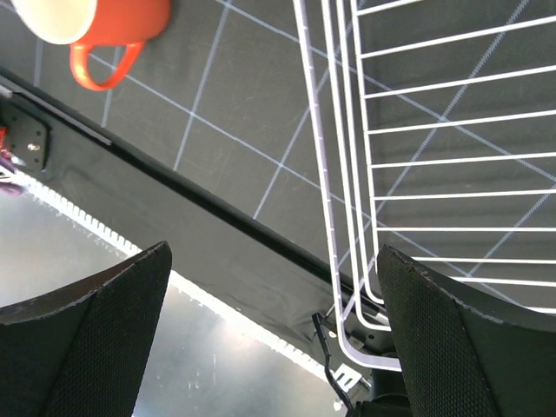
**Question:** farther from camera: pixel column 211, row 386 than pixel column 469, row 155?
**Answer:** yes

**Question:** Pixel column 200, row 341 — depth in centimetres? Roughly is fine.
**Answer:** About 47 cm.

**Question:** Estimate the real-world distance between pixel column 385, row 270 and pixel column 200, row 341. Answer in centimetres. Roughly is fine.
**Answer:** Roughly 40 cm in a straight line.

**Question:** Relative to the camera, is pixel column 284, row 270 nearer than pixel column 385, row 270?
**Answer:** no

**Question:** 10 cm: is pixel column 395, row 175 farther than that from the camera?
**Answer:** yes

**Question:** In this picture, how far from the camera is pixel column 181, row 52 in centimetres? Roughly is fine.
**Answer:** Looks like 34 cm.

